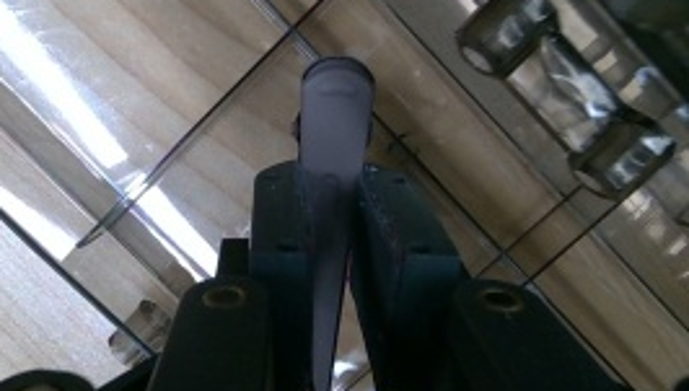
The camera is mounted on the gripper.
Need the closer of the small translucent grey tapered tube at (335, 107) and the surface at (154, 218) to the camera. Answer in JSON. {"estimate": "small translucent grey tapered tube at (335, 107)"}
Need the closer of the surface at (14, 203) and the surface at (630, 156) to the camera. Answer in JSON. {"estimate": "surface at (630, 156)"}
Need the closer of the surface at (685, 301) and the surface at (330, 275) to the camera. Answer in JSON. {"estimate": "surface at (330, 275)"}
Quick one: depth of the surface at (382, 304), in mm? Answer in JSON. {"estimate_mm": 81}
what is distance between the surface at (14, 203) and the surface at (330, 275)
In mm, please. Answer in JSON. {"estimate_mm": 85}
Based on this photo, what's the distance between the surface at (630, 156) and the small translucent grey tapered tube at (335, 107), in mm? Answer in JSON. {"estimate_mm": 43}
